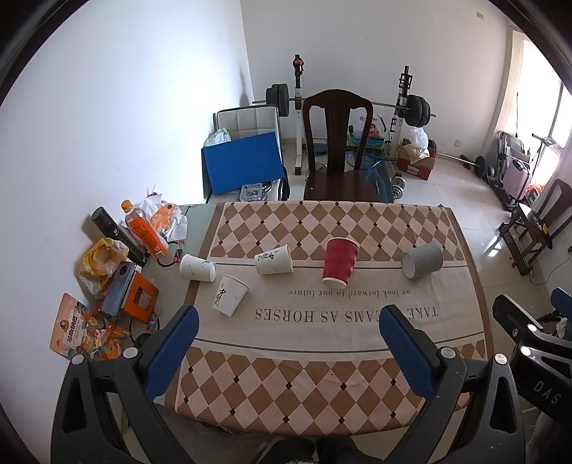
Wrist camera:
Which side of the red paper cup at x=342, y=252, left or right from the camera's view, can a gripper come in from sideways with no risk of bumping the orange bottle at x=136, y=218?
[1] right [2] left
[1]
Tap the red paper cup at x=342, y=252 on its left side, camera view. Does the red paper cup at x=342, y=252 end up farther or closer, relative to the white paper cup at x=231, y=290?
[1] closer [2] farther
[2]
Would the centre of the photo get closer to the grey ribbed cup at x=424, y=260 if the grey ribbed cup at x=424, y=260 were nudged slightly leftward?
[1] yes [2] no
[1]
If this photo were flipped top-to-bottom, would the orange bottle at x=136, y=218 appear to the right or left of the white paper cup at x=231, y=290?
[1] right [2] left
[2]
